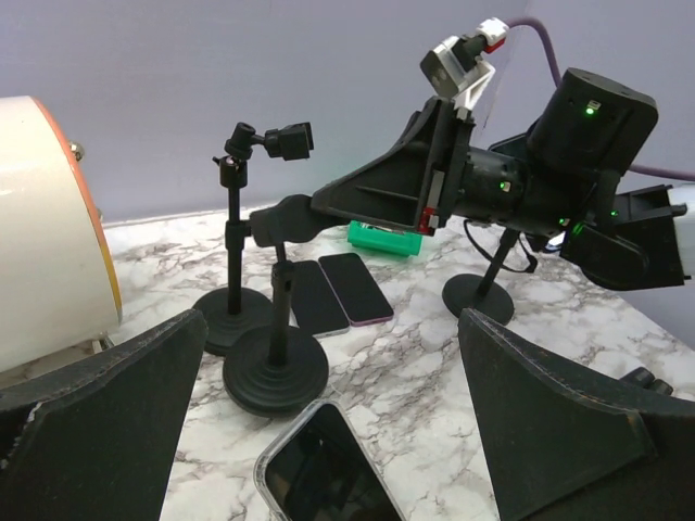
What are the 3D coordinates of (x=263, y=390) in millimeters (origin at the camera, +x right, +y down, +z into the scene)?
(-89, 126, 431)

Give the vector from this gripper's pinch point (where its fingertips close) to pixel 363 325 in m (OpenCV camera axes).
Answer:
(0.023, 0.062, 0.437)

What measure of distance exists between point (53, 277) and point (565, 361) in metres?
0.385

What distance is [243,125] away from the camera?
41.1 centimetres

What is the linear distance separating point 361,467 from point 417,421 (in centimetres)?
20.3

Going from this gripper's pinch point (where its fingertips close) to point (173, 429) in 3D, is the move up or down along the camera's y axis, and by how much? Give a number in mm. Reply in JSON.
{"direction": "down", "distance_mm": 28}

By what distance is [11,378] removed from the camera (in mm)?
435

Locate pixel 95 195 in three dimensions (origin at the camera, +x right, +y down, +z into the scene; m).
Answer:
(-0.386, -0.106, 0.636)

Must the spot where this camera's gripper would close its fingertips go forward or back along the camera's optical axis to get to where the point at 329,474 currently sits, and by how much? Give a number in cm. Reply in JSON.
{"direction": "forward", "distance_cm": 12.7}

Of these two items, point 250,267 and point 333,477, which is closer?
point 333,477

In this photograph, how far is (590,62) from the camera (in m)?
0.755

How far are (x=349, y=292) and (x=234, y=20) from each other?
0.412 metres

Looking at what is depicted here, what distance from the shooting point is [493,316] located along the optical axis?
63.0cm

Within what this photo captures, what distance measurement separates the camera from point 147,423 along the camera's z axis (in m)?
0.107

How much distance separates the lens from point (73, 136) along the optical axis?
1.877 ft

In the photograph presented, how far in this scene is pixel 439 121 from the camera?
30.0 cm

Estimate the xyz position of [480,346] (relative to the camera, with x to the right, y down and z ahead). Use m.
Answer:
(0.038, 0.024, 0.125)

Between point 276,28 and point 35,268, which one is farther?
point 276,28

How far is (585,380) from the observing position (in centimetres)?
8.3

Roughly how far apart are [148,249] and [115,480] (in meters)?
0.600

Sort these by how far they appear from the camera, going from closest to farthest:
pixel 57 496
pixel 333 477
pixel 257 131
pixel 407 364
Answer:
pixel 57 496 < pixel 333 477 < pixel 407 364 < pixel 257 131

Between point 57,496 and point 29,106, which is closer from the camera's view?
point 57,496

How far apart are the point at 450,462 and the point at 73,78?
0.645 meters

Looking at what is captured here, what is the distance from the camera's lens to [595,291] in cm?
75.6

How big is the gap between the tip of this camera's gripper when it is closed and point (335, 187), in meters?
0.184

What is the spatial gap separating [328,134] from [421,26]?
9.59 inches

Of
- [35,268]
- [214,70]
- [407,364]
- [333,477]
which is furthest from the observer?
[214,70]
